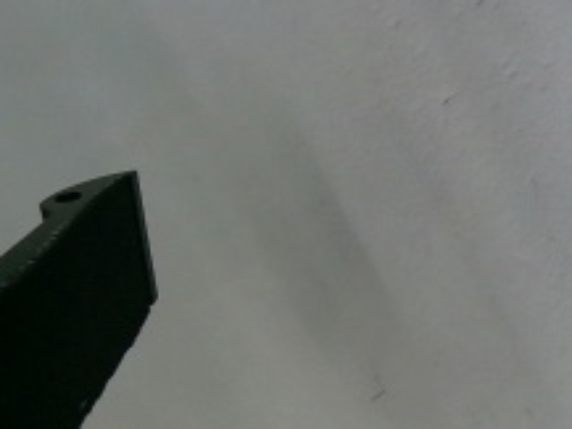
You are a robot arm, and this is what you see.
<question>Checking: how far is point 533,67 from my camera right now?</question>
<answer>17.2 centimeters</answer>
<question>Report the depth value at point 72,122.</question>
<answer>17.9 centimeters</answer>
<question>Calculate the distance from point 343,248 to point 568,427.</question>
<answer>10.0 centimeters</answer>
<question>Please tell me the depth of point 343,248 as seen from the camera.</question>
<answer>18.1 centimeters</answer>
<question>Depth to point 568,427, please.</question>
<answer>18.6 centimeters</answer>
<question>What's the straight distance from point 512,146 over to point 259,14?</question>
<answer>8.9 centimeters</answer>
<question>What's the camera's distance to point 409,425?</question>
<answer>18.8 centimeters</answer>
